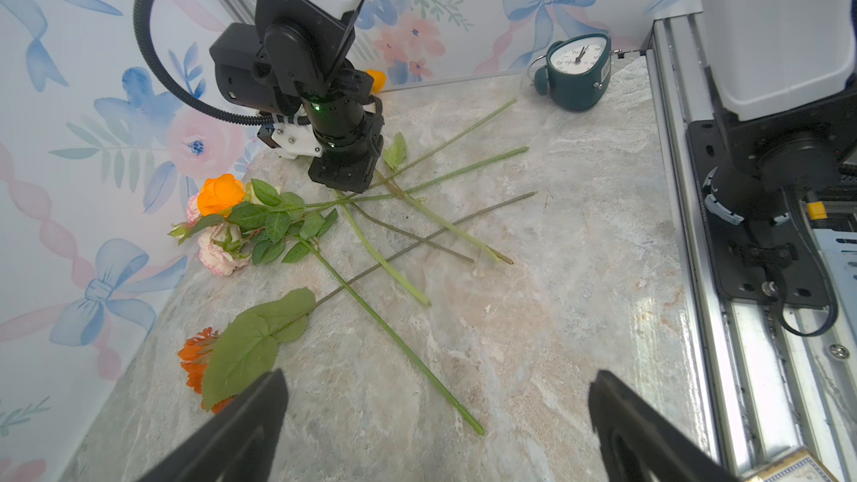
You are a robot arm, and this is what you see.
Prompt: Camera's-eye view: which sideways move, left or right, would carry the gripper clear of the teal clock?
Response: left

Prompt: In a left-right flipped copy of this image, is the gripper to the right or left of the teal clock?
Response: right

